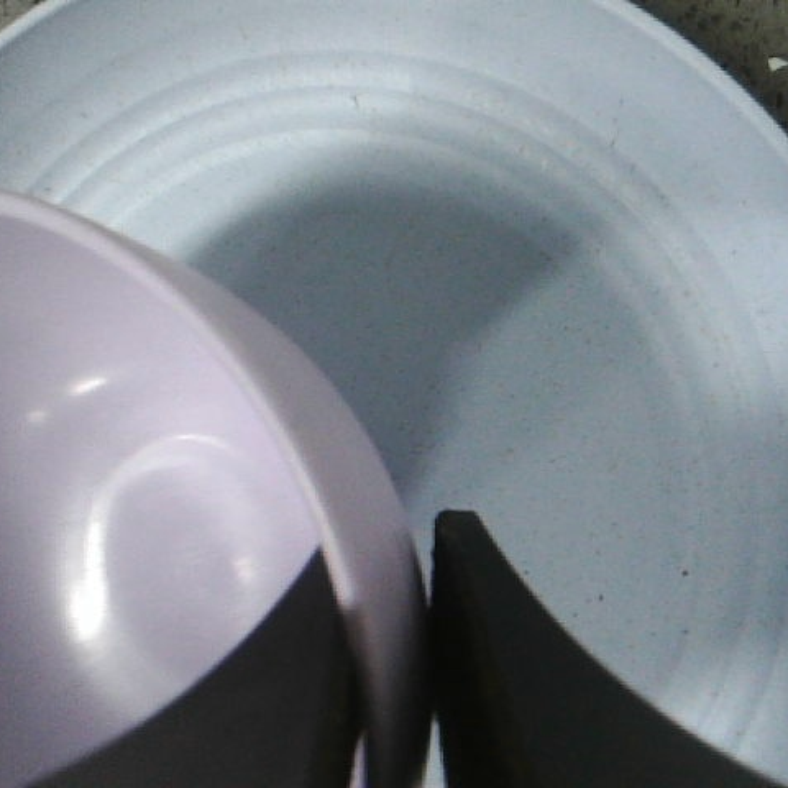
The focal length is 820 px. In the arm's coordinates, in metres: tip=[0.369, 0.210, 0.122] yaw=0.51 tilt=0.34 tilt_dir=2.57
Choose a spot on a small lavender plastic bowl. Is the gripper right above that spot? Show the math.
Small lavender plastic bowl: at (97, 491)
Going straight down, the gripper lands at: (410, 574)
Offset right in the picture ≈ -0.069 m
Offset up in the picture ≈ 0.001 m
Picture right, in the arm's axes = (cos(yaw), sin(yaw)) = (cos(0.51), sin(0.51)) = (0.873, 0.488)
Picture up, in the arm's axes = (-sin(yaw), cos(yaw)) = (-0.488, 0.873)
Move = offset right × picture right + offset up × picture up = -0.069 × (0.873, 0.488) + 0.001 × (-0.488, 0.873) = (-0.061, -0.033) m
New position = tip + move = (0.369, 0.210) + (-0.061, -0.033) = (0.308, 0.177) m
Length of the move = √((-0.061)² + (-0.033)²) = 0.069 m
Lined up (within 0.02 m)? 0.069 ≥ 0.02, so no
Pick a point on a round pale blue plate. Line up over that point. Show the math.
Round pale blue plate: at (672, 329)
Going straight down, the gripper lands at: (410, 574)
Offset right in the picture ≈ 0.045 m
Offset up in the picture ≈ 0.037 m
Picture right, in the arm's axes = (cos(yaw), sin(yaw)) = (cos(0.51), sin(0.51)) = (0.873, 0.488)
Picture up, in the arm's axes = (-sin(yaw), cos(yaw)) = (-0.488, 0.873)
Move = offset right × picture right + offset up × picture up = 0.045 × (0.873, 0.488) + 0.037 × (-0.488, 0.873) = (0.021, 0.054) m
New position = tip + move = (0.369, 0.210) + (0.021, 0.054) = (0.390, 0.264) m
Length of the move = √(0.021² + 0.054²) = 0.058 m
Already lined up (within 0.02 m)? 0.058 ≥ 0.02, so no
